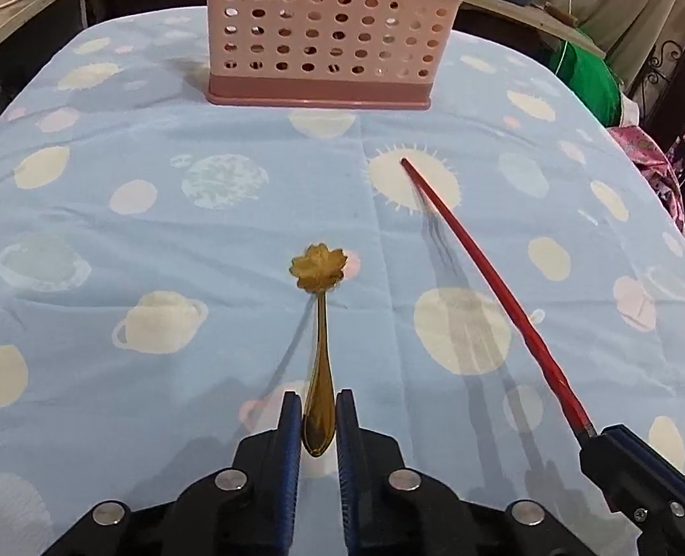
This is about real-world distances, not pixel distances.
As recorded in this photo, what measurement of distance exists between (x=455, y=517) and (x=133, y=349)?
149 millimetres

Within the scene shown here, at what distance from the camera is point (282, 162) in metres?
0.244

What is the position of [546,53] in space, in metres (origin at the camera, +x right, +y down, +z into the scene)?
(0.550, -0.601, 0.853)

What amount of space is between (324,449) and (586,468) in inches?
4.18

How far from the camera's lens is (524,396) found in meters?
0.179

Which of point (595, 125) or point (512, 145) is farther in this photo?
point (595, 125)

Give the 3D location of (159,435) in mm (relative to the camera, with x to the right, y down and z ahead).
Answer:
(-73, 63, 141)

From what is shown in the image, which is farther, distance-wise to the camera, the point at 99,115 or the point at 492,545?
the point at 99,115

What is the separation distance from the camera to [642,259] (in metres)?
0.264

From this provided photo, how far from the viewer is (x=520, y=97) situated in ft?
1.260

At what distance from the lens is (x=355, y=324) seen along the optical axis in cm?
18.7

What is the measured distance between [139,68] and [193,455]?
1.100 ft

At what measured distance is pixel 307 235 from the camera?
0.213 m

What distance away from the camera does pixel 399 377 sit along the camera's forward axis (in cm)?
17.5

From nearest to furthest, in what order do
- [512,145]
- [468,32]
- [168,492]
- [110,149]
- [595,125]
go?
[168,492] < [110,149] < [512,145] < [595,125] < [468,32]

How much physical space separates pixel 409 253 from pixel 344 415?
125 mm

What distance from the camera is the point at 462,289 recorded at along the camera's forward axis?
8.26 inches

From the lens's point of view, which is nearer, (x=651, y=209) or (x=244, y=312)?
(x=244, y=312)

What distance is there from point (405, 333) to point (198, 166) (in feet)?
0.517

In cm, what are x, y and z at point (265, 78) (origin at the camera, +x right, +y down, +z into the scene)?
(-5.5, -14.8, 26.8)

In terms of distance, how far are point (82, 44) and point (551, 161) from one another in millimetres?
509

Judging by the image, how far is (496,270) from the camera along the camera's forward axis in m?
0.223

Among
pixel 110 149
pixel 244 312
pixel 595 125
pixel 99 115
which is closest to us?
pixel 244 312
